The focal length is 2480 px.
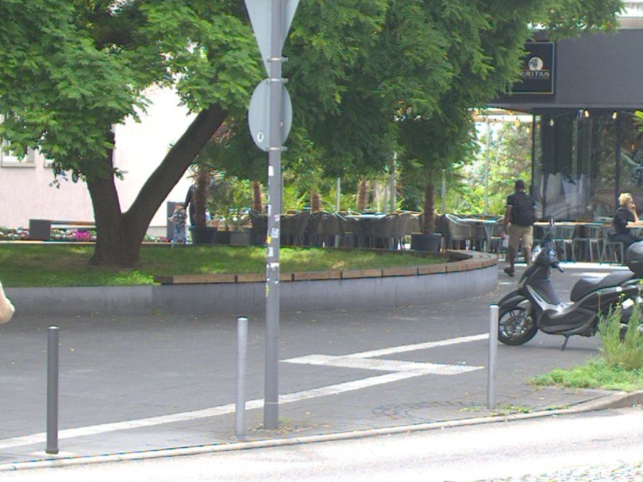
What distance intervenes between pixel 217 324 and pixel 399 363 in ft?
15.0

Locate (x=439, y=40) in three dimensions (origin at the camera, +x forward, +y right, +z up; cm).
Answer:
(3006, 143, 240)

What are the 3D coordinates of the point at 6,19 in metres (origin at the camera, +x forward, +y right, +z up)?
(26.14, -3.30, 2.29)

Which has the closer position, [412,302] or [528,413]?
[528,413]

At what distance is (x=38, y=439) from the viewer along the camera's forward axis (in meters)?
19.1

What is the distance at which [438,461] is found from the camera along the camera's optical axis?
18.5 m

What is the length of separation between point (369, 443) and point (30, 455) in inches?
119

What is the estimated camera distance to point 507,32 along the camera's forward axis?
31417mm

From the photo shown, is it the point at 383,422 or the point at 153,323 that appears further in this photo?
the point at 153,323

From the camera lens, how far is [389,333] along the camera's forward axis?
98.1ft

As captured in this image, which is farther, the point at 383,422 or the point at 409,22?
the point at 409,22

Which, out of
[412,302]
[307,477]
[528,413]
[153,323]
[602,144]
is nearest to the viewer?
[307,477]

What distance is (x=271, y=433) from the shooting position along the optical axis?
66.1 ft

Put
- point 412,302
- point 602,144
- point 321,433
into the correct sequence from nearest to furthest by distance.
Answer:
point 321,433, point 412,302, point 602,144

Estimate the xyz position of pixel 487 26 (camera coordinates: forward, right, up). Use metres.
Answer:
(31.03, 2.08, 2.66)

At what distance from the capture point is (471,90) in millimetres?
31264

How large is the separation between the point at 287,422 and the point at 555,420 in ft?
9.56

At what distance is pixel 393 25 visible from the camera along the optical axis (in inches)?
1144

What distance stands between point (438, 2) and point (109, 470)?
1392 cm

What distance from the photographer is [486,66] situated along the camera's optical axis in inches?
1231

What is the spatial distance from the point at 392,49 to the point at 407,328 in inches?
134

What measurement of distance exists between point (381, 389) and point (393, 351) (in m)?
3.82

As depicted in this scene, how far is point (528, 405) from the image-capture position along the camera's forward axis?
75.2 feet
